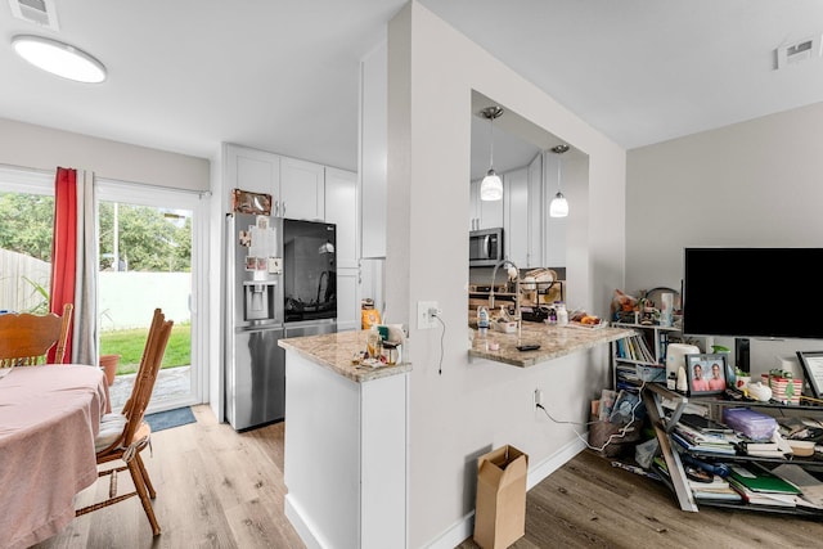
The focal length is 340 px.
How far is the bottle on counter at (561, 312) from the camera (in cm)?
240.8
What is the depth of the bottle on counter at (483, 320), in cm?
208.2
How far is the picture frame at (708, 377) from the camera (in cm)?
206.4
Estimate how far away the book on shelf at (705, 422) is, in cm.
217.8
